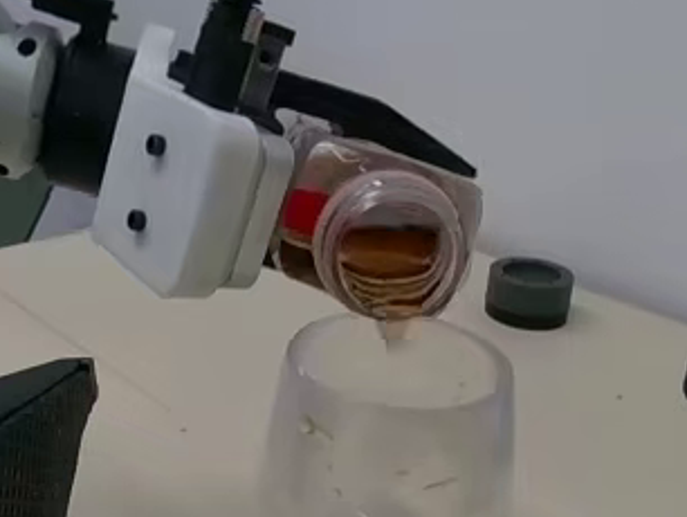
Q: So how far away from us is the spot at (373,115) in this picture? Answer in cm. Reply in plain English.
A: It's about 26.5 cm away.
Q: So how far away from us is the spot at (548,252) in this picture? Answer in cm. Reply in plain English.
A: It's about 78.2 cm away.
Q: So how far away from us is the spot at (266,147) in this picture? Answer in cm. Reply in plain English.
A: It's about 22.3 cm away.
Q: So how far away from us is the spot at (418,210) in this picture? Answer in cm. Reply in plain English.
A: It's about 23.1 cm away.
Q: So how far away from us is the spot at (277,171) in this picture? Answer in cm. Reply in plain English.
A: It's about 22.6 cm away.
